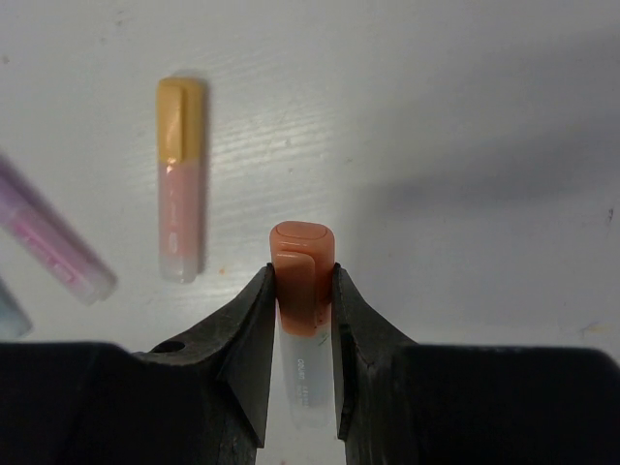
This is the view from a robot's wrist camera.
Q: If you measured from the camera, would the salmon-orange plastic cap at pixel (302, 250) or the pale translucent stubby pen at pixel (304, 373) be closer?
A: The salmon-orange plastic cap.
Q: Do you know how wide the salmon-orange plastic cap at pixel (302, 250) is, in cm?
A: 2.0 cm.
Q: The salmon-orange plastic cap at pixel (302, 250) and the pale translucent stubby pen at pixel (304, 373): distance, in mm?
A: 69 mm.
